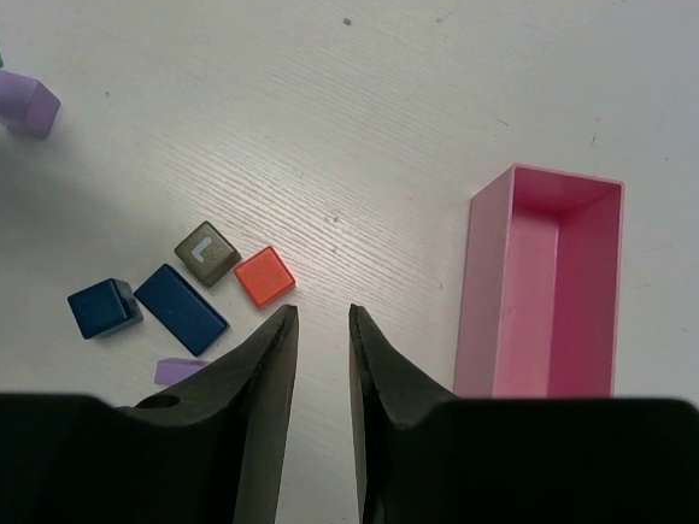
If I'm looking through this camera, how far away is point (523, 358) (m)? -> 0.342m.
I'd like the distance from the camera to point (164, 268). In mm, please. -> 312mm.
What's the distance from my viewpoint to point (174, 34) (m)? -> 0.349m.
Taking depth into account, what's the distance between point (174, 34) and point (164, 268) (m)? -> 0.179m.
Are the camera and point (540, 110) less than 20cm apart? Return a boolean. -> False
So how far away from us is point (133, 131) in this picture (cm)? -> 33.6cm.
